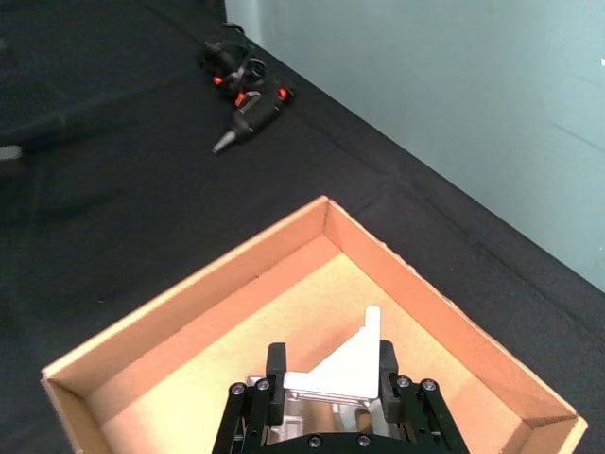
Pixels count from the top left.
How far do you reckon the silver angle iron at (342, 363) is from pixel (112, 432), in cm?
Roughly 14.8 centimetres

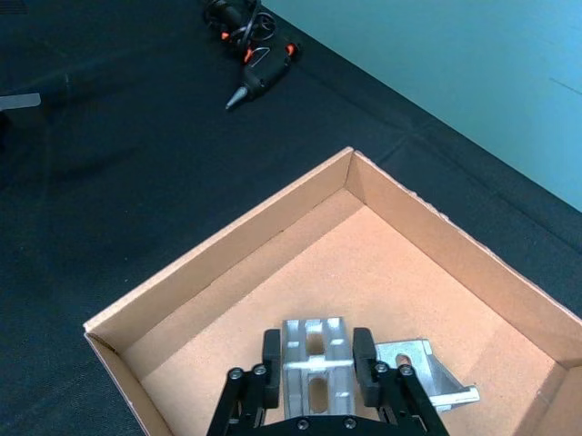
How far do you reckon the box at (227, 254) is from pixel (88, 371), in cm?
Roughly 10.1 centimetres

